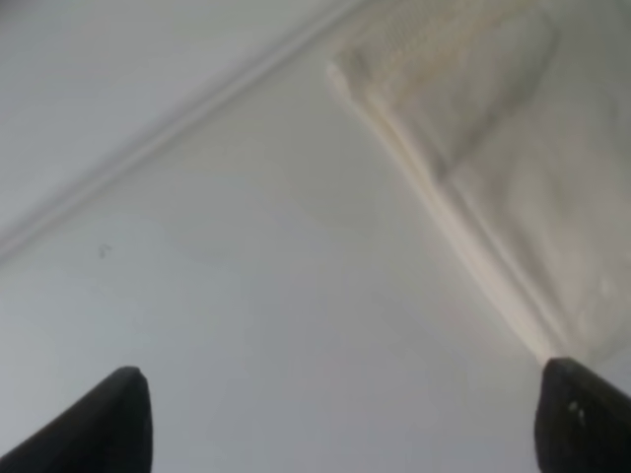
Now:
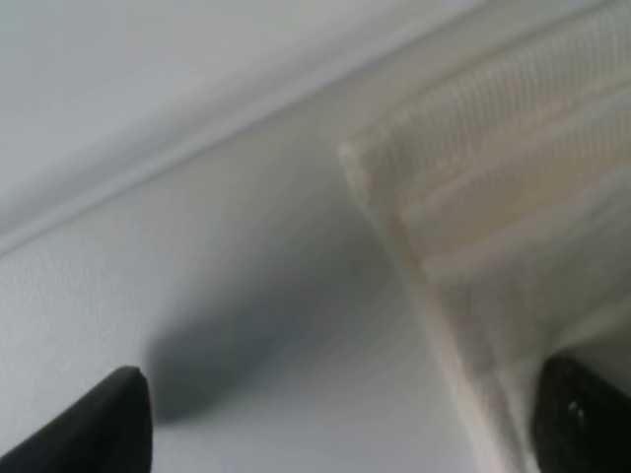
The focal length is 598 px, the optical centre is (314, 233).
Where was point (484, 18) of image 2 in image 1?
out of view
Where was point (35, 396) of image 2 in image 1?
[193, 254]
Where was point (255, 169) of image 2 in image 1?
[313, 83]
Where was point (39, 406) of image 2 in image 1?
[196, 260]
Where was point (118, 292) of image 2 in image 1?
[238, 175]
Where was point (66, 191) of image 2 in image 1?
[202, 113]
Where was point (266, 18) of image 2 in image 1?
out of view
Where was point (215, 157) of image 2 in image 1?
[288, 79]
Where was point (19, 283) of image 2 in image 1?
[178, 177]
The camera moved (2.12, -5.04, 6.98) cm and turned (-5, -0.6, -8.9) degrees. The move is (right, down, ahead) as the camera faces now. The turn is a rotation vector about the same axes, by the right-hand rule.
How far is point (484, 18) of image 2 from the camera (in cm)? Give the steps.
In image 1: out of view, so can't triangulate
Depth ~ 10.7 cm
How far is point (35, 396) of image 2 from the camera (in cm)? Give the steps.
In image 1: (193, 254)
Lens distortion: small
With the camera's turn undone = (193, 254) rotated by (5, 0.6, 8.9) degrees = (201, 183)
Parallax in y = 183 - 396 = -213 px
Pixels from centre = 183 - 233 = -50 px
Depth = (focal length * move down - pixels from centre * move ahead) / parallax = (598 * (-5.04) - (-50) * 6.98) / (-213) = (-3013.92 - (-349)) / (-213) = -2664.92 / (-213) = 12.5 cm
